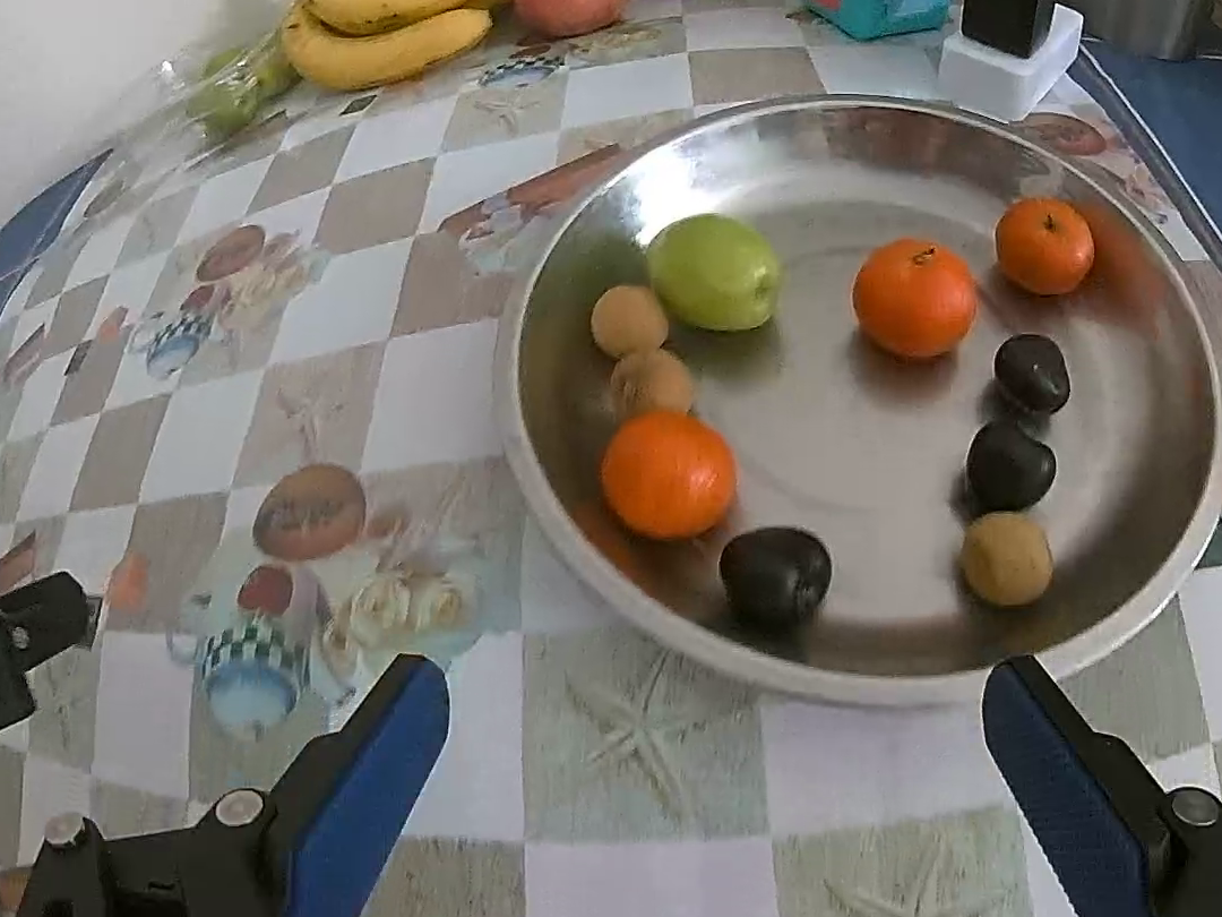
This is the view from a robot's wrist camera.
Toward the round steel tray located at (x=1142, y=596): must the orange located at (x=668, y=472) shift left or right in the frame?
right

The green fruit located at (x=716, y=270) stays put; if you carried the round steel tray located at (x=1142, y=596) there, would you move it right or left across the image?
left

To reach the round steel tray located at (x=1142, y=596) in this image, which way should the green fruit located at (x=716, y=270) go vertically?
down

On the screen, to get to the orange located at (x=668, y=472), which vertical direction does the green fruit located at (x=716, y=270) need to take?
down

is the green fruit located at (x=716, y=270) less than 4 in across
(Y/N)
Y

